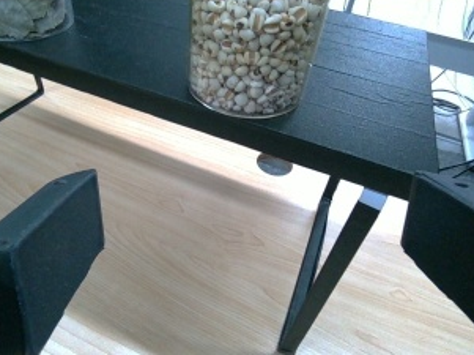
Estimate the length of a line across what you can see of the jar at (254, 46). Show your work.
Actual size: about 5.8 cm
Endpoints: (191, 45), (316, 47)
Size in pixels = sqrt((316 - 191)^2 + (47 - 45)^2) = 125 px
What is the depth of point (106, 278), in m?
0.331
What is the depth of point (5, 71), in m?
0.579
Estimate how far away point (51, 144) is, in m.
0.460
